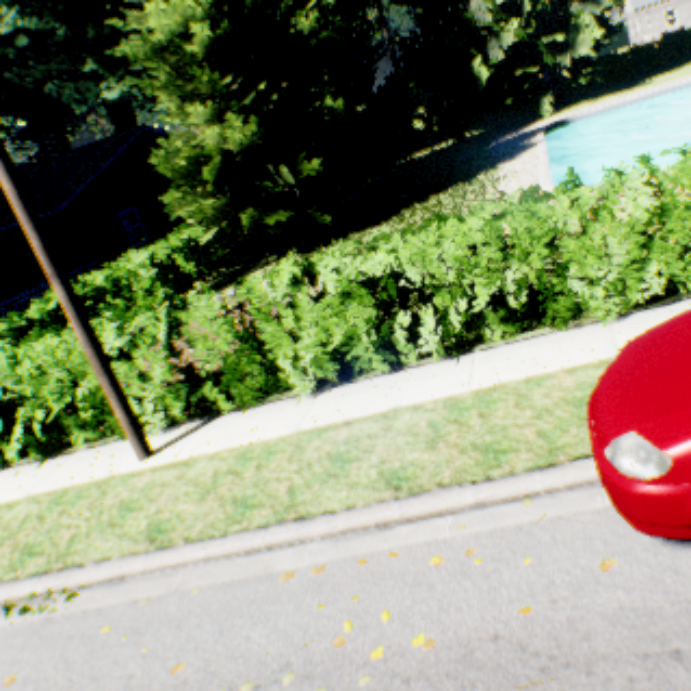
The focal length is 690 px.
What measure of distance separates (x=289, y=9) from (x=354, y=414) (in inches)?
736

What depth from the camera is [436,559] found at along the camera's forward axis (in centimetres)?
571

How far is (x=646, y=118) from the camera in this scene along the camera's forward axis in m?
32.1

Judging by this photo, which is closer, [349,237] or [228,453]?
[228,453]

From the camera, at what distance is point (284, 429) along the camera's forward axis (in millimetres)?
9086

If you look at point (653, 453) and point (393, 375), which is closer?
point (653, 453)

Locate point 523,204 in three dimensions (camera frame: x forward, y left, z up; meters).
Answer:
(8.24, -2.22, 1.76)

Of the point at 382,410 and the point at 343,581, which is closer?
the point at 343,581

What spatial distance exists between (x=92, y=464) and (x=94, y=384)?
1.12 m

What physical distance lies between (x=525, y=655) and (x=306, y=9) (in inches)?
1098

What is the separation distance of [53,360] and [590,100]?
117 feet

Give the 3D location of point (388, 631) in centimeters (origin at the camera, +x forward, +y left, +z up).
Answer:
(521, -36, -203)

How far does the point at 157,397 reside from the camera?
34.7ft

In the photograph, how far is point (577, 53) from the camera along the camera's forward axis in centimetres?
3439

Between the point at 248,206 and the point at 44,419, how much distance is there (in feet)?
35.7

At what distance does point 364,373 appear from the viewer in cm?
977

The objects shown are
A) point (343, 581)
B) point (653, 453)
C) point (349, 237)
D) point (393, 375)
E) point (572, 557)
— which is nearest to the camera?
point (653, 453)

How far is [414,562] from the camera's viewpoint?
19.1ft

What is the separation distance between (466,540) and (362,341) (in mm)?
4070

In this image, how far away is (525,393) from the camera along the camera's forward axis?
746cm

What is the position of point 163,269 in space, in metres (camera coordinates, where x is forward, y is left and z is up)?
(20.03, 4.85, 2.19)

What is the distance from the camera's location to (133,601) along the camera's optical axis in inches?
276

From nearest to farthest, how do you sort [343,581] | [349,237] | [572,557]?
[572,557] < [343,581] < [349,237]
